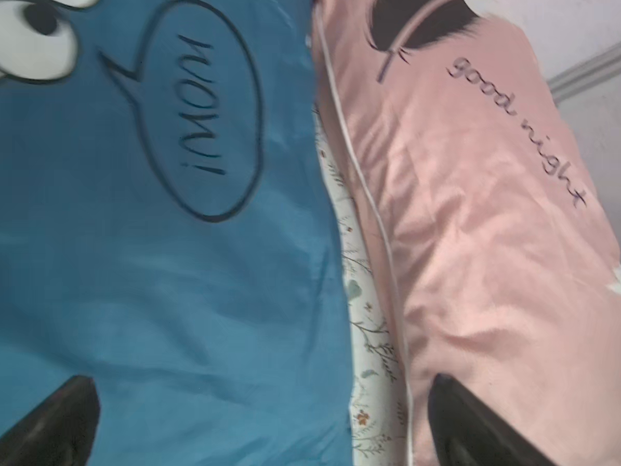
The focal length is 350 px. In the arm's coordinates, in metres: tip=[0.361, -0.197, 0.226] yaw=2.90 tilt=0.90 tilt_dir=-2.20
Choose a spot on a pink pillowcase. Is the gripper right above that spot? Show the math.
Pink pillowcase: at (511, 310)
Where the gripper would land: (182, 358)
Offset right in the picture ~ 0.273 m
Offset up in the picture ~ 0.029 m
Picture right, in the arm's axes = (cos(yaw), sin(yaw)) = (cos(2.90), sin(2.90)) = (-0.971, 0.239)
Picture up, in the arm's axes = (-sin(yaw), cos(yaw)) = (-0.239, -0.971)
Move = offset right * picture right + offset up * picture up = 0.273 * (-0.971, 0.239) + 0.029 * (-0.239, -0.971) = (-0.272, 0.037) m
Target = tip + move = (0.361, -0.197) + (-0.272, 0.037) = (0.089, -0.160) m
Length of the move = sqrt((-0.272)**2 + 0.037**2) = 0.275 m
Lined up (within 0.02 m)? 0.275 >= 0.02, so no
